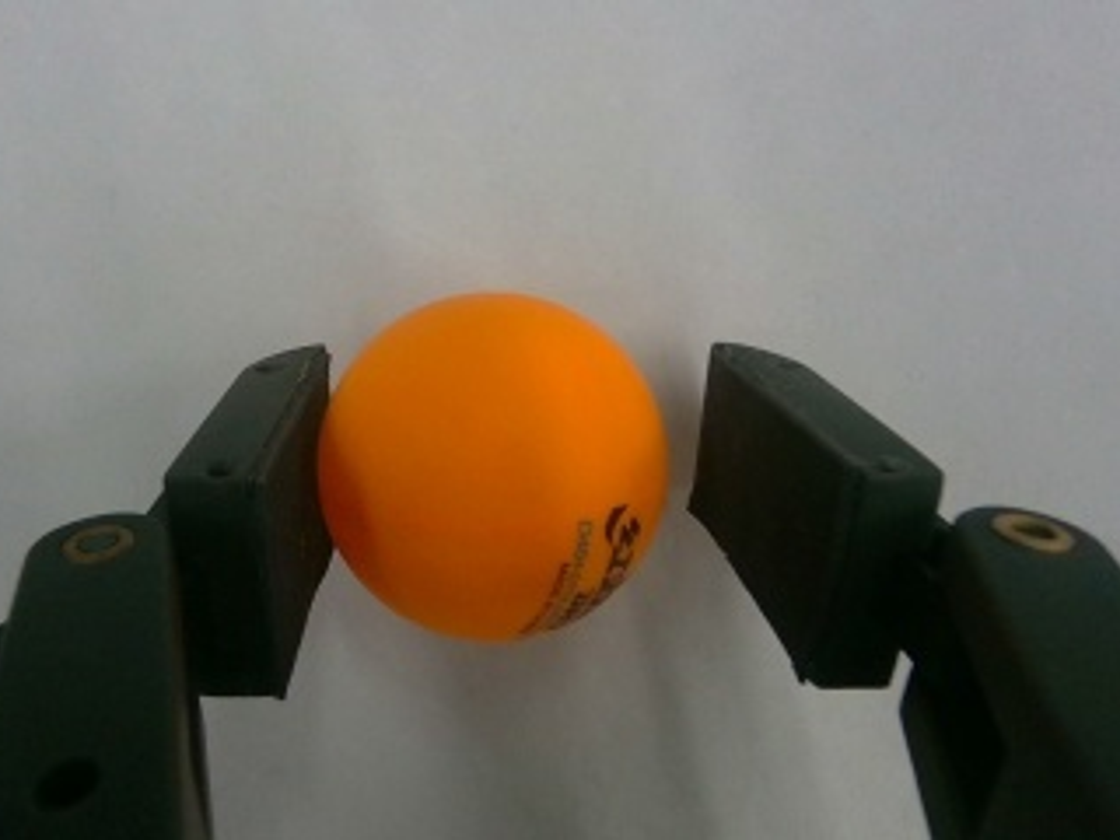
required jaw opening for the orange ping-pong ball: 3.7cm
